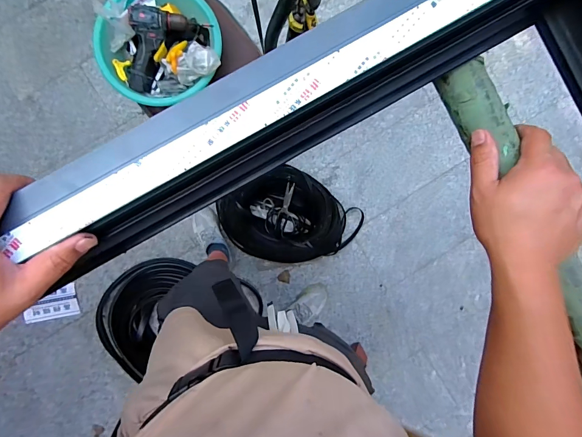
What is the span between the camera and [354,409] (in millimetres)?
326

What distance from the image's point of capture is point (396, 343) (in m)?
1.452

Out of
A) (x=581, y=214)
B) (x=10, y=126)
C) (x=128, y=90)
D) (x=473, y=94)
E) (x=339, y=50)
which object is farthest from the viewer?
(x=10, y=126)

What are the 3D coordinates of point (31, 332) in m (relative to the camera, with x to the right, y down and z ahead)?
(-1.036, 0.454, 1.363)

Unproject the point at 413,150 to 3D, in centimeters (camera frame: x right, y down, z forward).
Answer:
(51.6, -28.8, 143.6)

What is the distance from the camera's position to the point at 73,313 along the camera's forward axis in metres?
1.369

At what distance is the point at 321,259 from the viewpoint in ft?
4.658

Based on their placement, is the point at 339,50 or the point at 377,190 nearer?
the point at 339,50

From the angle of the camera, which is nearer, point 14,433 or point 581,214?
point 581,214

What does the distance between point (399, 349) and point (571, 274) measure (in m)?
1.212

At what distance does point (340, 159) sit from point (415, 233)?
1.465ft

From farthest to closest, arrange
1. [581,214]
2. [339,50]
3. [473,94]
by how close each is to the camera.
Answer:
[473,94], [581,214], [339,50]

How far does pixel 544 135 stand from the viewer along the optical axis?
344 millimetres

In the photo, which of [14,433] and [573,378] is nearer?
[573,378]

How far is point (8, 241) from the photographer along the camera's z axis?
272 mm

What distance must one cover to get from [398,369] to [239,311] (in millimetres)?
1259

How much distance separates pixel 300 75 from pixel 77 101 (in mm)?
1453

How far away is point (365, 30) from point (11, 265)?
336 millimetres

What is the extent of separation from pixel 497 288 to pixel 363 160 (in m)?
1.143

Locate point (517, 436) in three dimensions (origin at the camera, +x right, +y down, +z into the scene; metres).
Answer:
(0.215, 0.206, 0.322)

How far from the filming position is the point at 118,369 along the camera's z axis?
4.536ft

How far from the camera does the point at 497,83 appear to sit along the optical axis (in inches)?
58.49

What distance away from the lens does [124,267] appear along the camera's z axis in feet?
4.536
